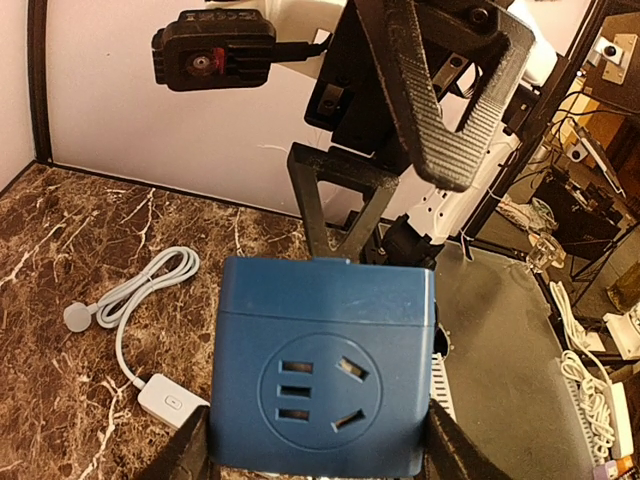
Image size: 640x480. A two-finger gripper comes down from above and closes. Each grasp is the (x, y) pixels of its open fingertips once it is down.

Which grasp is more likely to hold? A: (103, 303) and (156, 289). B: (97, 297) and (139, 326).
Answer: B

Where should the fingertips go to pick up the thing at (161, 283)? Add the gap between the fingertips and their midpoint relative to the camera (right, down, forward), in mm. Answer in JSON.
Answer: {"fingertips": [[107, 285], [154, 307]], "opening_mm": 78, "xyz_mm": [-248, 76, 421]}

